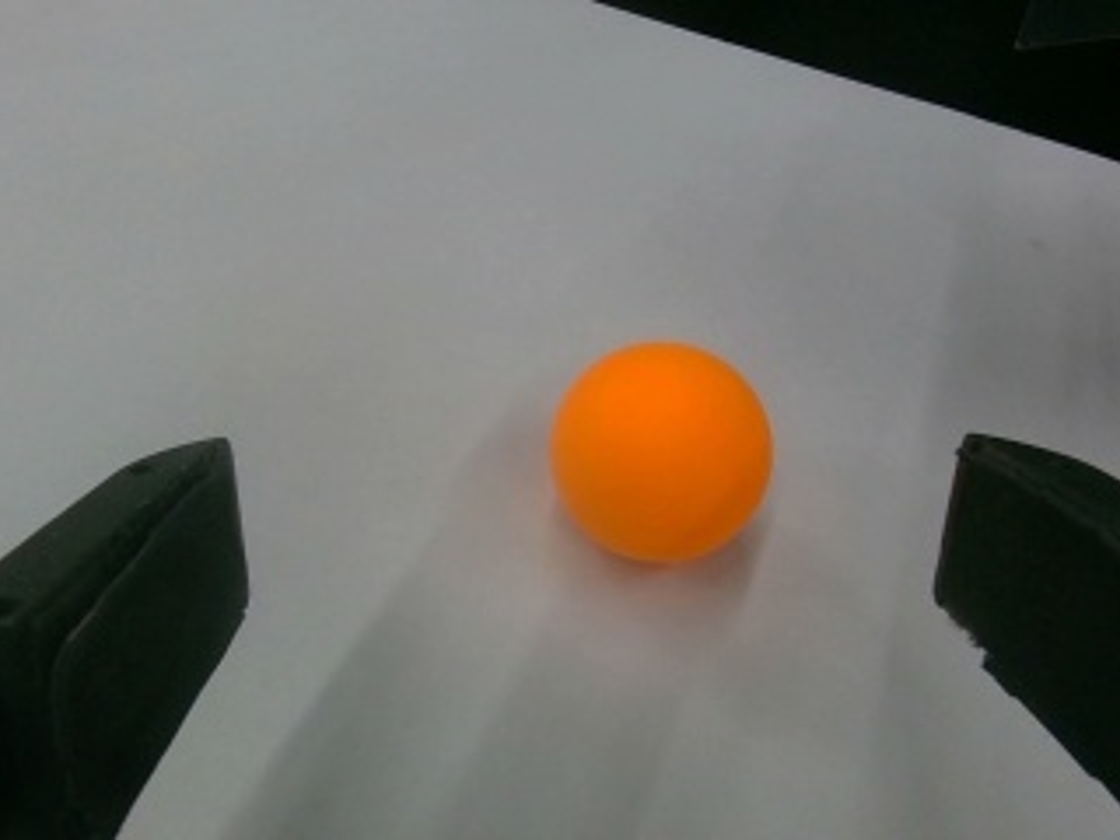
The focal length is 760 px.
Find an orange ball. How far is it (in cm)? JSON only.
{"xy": [659, 435], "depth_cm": 12.4}
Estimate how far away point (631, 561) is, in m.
0.149
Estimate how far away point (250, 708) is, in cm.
12.3
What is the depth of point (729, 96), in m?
0.294
